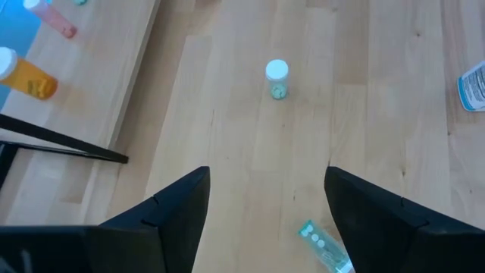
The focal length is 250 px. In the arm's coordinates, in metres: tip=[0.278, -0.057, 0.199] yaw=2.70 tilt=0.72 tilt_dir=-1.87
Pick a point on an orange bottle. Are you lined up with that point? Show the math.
Orange bottle: at (23, 76)
Spot straight below the gripper: (274, 214)
Offset right in the image ≈ -0.319 m
Offset up in the image ≈ 0.169 m
Image right, in the arm's axes = (cos(yaw), sin(yaw)) = (cos(2.70), sin(2.70)) = (-0.904, 0.427)
Image up, in the arm's axes = (-sin(yaw), cos(yaw)) = (-0.427, -0.904)
Move = offset right × image right + offset up × image up = -0.319 × (-0.904, 0.427) + 0.169 × (-0.427, -0.904) = (0.216, -0.289) m
New position = tip + move = (0.278, -0.057) + (0.216, -0.289) = (0.494, -0.346) m
Length of the move = √(0.216² + (-0.289)²) = 0.361 m
Lined up (within 0.02 m)? 0.361 ≥ 0.02, so no
